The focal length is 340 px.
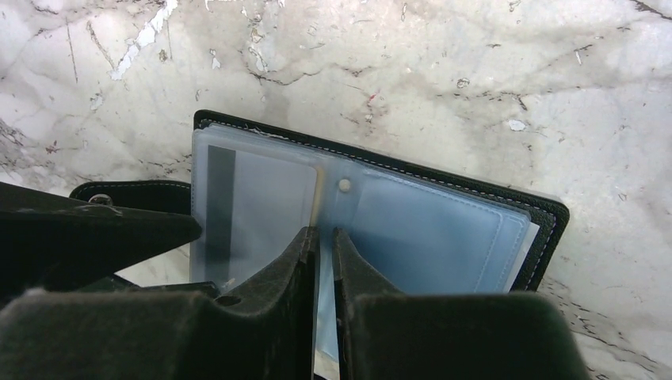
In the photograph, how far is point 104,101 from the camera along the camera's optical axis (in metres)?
0.185

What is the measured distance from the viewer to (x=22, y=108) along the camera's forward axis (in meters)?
0.213

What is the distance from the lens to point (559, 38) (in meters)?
0.106

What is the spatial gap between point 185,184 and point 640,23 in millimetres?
192

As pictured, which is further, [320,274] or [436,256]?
[320,274]

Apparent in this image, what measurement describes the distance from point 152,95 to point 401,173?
0.429ft

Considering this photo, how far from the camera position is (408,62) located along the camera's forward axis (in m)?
0.124

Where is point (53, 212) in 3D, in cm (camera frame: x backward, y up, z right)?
(-11.8, -0.7, -9.9)

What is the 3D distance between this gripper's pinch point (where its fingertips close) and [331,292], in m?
0.029

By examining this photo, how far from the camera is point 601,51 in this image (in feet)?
0.337

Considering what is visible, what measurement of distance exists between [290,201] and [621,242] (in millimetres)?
122

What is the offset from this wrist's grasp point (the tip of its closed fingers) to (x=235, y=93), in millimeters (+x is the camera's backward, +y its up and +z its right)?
(-4, 63, -40)

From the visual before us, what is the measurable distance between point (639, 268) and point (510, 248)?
0.043 meters

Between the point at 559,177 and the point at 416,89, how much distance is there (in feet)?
0.190

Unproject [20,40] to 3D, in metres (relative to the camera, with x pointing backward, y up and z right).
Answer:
(-0.195, 0.087, -0.182)

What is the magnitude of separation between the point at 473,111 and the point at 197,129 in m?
0.115

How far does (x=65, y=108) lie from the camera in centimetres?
19.8

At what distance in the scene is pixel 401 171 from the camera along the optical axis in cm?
13.5

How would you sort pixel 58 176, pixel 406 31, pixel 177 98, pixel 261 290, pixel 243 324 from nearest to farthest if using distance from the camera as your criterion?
pixel 243 324
pixel 261 290
pixel 406 31
pixel 177 98
pixel 58 176

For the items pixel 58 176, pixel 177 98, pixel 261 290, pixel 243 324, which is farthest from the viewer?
pixel 58 176

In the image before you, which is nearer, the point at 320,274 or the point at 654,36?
the point at 654,36

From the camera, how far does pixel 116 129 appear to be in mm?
187

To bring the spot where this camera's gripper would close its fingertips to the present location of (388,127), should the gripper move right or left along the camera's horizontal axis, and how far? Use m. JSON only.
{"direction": "right", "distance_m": 0.025}

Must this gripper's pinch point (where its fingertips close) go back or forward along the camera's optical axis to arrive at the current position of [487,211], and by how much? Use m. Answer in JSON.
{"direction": "back", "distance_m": 0.031}

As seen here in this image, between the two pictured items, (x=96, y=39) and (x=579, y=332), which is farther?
(x=96, y=39)

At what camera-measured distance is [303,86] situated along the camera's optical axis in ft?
0.461

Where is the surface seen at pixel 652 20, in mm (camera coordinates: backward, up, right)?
(-97, 49, 89)
